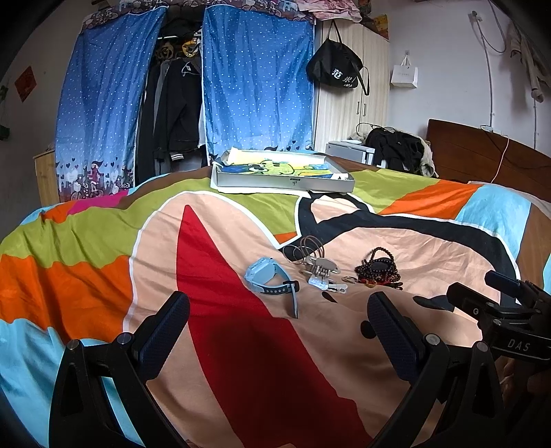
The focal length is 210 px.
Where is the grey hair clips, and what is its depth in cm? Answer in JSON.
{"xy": [318, 271], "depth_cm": 32.8}
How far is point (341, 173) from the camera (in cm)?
58.0
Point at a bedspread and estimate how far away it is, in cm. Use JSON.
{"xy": [103, 262], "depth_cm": 27.8}
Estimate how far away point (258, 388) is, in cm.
14.9
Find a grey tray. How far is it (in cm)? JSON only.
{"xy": [282, 182], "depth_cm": 47.2}
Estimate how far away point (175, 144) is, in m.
1.008
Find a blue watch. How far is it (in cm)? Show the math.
Location: (272, 279)
Edge pixels: (249, 266), (297, 298)
Size in the image = √((297 − 249)² + (298 − 266)²) = 58 px
Real size ≈ 8.3 cm
Distance = focal length × real size / size in the image = 210 × 8.3 / 58 = 30.1 cm
